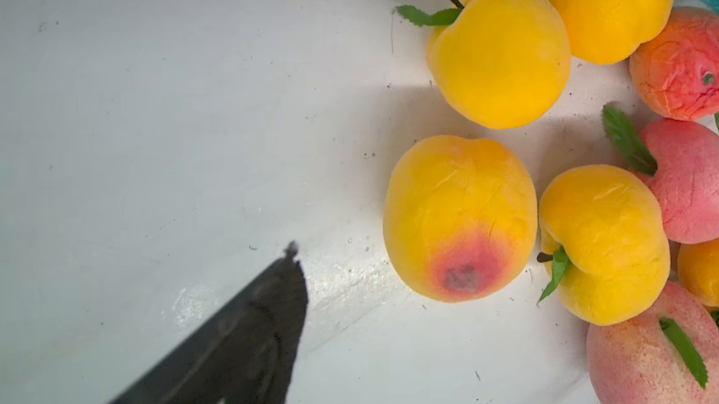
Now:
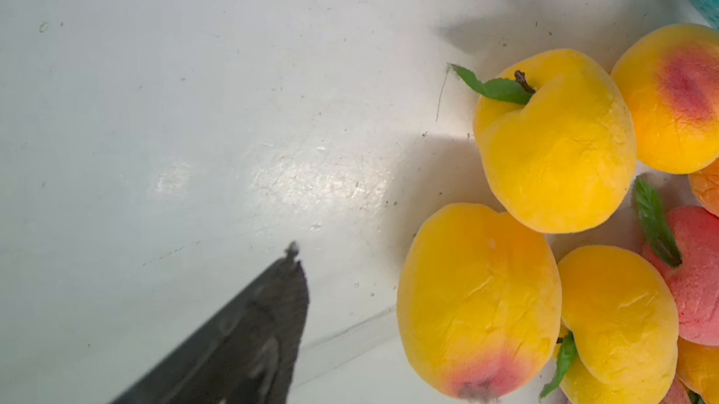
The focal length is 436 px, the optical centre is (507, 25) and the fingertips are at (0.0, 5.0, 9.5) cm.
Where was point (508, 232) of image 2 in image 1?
[472, 144]
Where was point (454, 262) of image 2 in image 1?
[422, 167]
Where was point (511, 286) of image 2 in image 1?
[477, 176]
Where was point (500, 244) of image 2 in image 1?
[464, 149]
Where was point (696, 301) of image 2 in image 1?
[674, 192]
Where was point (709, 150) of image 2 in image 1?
[633, 27]
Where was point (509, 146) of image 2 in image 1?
[451, 56]
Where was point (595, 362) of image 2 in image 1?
[582, 255]
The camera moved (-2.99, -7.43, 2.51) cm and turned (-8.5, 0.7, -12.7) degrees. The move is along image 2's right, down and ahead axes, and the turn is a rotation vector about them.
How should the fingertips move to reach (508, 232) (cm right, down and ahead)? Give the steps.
In image 1: (472, 144)
Lens distortion: small
Corrected for the turn = (472, 144) rotated by (8.5, -0.7, 12.7) degrees = (450, 67)
Shift in y = 67 - 232 = -165 px
Pixels from centre = 67 - 25 = 42 px
Depth = (focal length * move down - pixels from centre * move ahead) / shift = (436 * (-7.43) - 42 * 2.51) / (-165) = (-3239.48 - 105.42) / (-165) = -3344.9 / (-165) = 20.3 cm
Right of the camera ~ 0.1 cm
Down from the camera ~ 9.0 cm
From the fingertips = (right, down, depth) - fingertips = (0.1, 9.0, 20.3) - (0.0, 5.0, 9.5) = (0.1, 4.0, 10.8) cm
Would the fingertips close on that exact spot? no
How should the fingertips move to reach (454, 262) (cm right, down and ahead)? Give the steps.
In image 1: (422, 167)
Lens distortion: small
Corrected for the turn = (422, 167) rotated by (8.5, -0.7, 12.7) degrees = (398, 77)
Shift in y = 77 - 262 = -185 px
Pixels from centre = 77 - 25 = 52 px
Depth = (focal length * move down - pixels from centre * move ahead) / shift = (436 * (-7.43) - 52 * 2.51) / (-185) = (-3239.48 - 130.52) / (-185) = -3370 / (-185) = 18.2 cm
Right of the camera ~ -2.2 cm
Down from the camera ~ 9.3 cm
From the fingertips = (right, down, depth) - fingertips = (-2.2, 9.3, 18.2) - (0.0, 5.0, 9.5) = (-2.2, 4.3, 8.7) cm
Would the fingertips close on that exact spot? no
